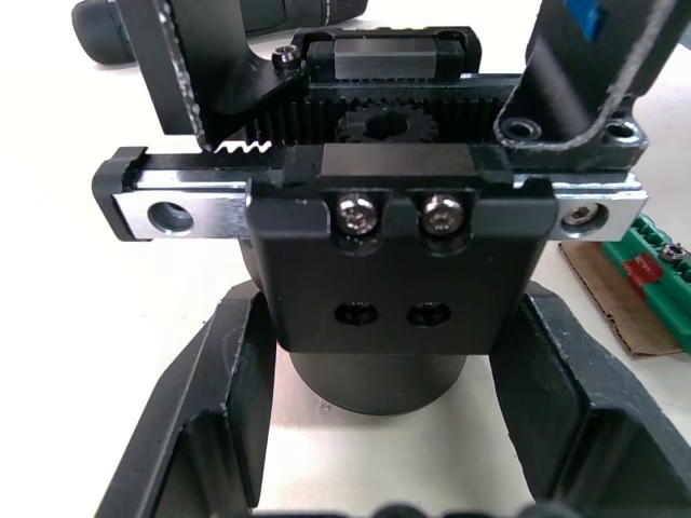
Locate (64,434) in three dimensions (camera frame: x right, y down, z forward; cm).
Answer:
(-6.7, 4.2, 9.9)

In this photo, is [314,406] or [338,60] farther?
[314,406]

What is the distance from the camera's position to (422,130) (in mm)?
67

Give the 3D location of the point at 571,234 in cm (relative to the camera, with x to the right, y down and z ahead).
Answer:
(3.4, -0.3, 6.4)

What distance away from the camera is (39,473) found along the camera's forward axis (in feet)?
0.306

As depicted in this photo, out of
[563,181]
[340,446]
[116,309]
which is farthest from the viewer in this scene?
[116,309]

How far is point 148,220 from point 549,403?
67 mm

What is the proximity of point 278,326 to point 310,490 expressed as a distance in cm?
4.4

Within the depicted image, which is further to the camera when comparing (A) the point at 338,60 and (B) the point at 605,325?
(B) the point at 605,325

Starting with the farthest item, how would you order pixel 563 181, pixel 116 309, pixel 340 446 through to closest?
pixel 116 309, pixel 340 446, pixel 563 181

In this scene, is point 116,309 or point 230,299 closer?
point 230,299

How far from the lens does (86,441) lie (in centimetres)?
9.8

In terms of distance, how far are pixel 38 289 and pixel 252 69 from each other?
0.111m

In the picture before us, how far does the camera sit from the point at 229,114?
0.209 feet

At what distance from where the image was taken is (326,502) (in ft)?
0.286

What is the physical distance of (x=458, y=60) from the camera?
0.240 feet

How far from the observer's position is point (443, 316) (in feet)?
0.219

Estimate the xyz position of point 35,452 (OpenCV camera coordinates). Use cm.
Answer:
(-7.2, 4.5, 9.7)

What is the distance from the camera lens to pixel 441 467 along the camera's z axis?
91mm

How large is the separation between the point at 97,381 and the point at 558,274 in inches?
5.17

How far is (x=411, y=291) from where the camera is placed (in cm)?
6.2

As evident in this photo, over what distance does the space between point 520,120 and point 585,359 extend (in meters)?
0.037
